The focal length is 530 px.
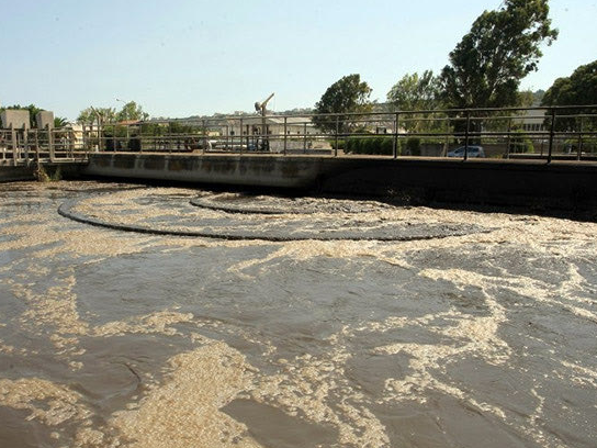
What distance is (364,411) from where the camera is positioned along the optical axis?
147 inches

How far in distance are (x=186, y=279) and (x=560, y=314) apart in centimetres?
436

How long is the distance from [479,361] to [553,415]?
0.84 m

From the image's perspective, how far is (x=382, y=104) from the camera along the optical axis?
7271 centimetres

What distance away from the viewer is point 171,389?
155 inches

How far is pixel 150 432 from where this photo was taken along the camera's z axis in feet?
11.0

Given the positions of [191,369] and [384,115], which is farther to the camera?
[384,115]

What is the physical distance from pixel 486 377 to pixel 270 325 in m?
2.01

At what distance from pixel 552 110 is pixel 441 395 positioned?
9.91 metres

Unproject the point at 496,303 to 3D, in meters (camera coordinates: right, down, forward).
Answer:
(2.20, 0.89, 6.08)

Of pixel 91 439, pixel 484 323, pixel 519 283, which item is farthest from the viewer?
pixel 519 283

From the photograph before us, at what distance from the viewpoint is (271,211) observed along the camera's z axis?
12267mm

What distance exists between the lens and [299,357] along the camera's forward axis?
14.9 ft

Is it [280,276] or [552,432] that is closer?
[552,432]

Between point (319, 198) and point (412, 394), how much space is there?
36.6 ft

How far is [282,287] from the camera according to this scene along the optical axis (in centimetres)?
656

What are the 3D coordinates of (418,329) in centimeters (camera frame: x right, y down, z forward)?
(116, 103, 523)

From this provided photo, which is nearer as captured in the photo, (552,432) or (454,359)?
(552,432)

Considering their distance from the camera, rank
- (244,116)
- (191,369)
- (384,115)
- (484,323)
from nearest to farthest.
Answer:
(191,369), (484,323), (384,115), (244,116)

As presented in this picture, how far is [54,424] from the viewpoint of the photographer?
3432 millimetres

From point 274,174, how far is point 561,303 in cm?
1139

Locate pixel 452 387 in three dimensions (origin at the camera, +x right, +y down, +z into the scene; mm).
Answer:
(1161, 1235, 4106)

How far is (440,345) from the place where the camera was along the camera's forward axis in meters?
4.89
